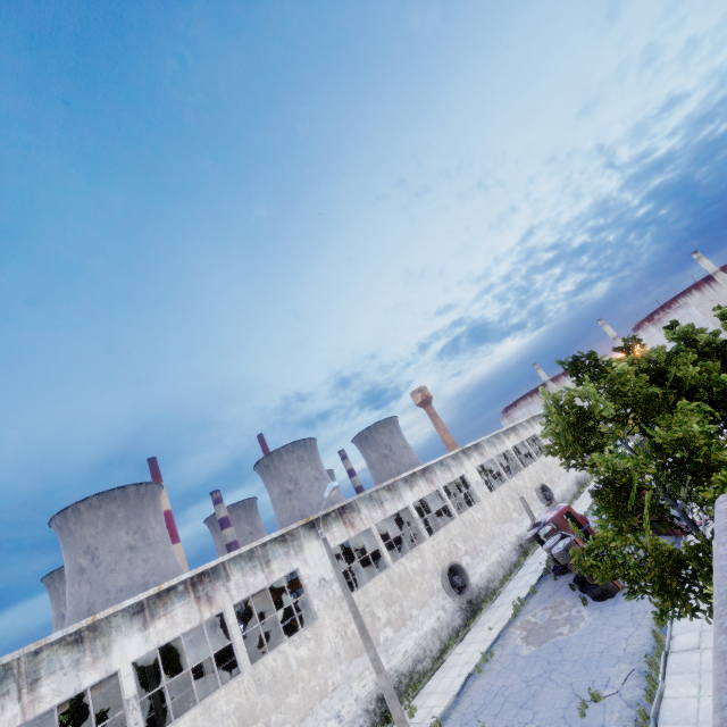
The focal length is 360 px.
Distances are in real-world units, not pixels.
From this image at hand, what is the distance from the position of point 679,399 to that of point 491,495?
18198 mm

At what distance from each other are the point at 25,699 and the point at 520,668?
18651 millimetres

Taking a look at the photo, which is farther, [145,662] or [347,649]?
[145,662]

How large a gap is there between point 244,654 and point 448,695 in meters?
9.57

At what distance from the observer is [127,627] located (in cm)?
1448

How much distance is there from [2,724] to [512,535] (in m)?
31.4

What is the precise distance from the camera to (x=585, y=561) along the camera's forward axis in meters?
9.35

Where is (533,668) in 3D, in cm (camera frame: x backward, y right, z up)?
(-1541, 720, -1293)

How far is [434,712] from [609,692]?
809 centimetres

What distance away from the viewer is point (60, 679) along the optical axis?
1276 centimetres

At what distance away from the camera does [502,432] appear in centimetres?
4072

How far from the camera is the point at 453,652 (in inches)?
814

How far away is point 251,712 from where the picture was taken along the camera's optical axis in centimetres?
1506

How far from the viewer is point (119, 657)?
13.9 metres

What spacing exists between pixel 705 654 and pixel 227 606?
58.8 ft

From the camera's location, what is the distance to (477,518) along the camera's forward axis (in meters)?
29.9

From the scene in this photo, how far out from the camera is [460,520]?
94.0ft

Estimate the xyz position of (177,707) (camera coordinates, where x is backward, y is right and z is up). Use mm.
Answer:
(-26797, -13692, -25331)

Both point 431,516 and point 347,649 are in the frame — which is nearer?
point 347,649

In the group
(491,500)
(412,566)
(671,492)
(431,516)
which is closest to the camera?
(671,492)

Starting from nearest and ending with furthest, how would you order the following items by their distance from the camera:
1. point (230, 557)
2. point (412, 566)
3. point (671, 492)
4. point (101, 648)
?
point (671, 492), point (101, 648), point (230, 557), point (412, 566)

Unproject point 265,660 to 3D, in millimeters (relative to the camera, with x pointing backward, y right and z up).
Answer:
(-16344, -4418, -13356)

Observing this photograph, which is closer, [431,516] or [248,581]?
[248,581]
